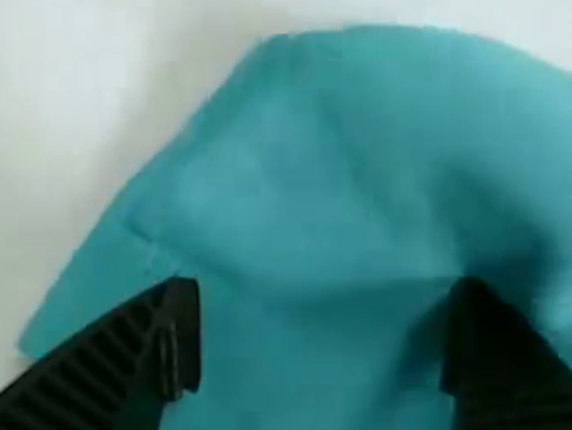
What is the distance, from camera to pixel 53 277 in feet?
0.52

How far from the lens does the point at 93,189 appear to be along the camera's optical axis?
6.10 inches

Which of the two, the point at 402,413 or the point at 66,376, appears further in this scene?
the point at 402,413

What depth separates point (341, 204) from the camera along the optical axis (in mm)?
136

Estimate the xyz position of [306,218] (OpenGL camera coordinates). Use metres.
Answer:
(0.004, -0.001, -0.137)

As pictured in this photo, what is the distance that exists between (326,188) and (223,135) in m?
0.02

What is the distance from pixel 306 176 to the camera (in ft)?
0.45

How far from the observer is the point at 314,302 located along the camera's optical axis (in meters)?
0.14

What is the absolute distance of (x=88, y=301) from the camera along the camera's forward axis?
0.482 ft

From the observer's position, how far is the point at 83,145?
154 millimetres

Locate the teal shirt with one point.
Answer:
(404, 179)

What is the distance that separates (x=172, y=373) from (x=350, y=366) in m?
0.04

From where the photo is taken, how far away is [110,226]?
144 millimetres

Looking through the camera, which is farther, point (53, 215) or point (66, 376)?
point (53, 215)

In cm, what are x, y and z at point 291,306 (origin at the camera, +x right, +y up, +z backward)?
(0.1, -1.7, -14.0)

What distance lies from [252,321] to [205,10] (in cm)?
6.1

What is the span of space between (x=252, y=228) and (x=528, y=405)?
0.06m
